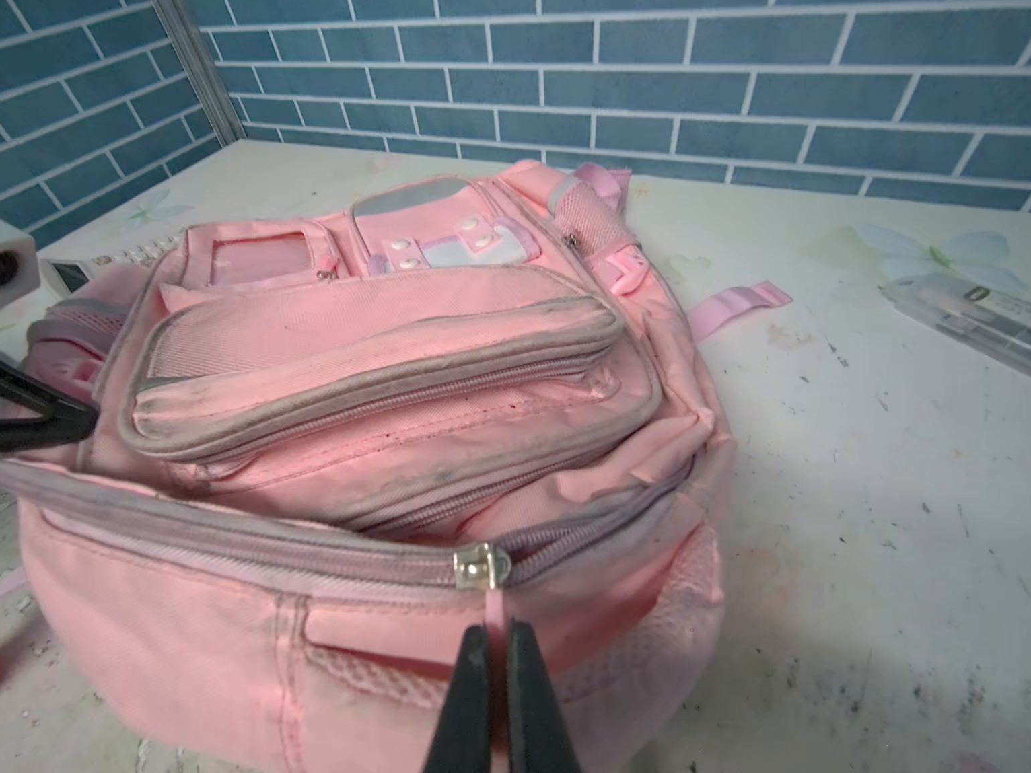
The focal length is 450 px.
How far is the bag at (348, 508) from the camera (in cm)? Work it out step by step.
Physical span ≈ 25.9 cm
Edges: (27, 573), (728, 433)
Span in pixels = √((728 − 27)² + (573 − 433)²) = 715 px
Distance from the camera = focal length × physical span ÷ span in pixels = 450 × 25.9 ÷ 715 = 16.3 cm
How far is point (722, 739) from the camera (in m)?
0.182
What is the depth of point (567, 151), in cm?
56.1
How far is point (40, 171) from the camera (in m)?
0.585
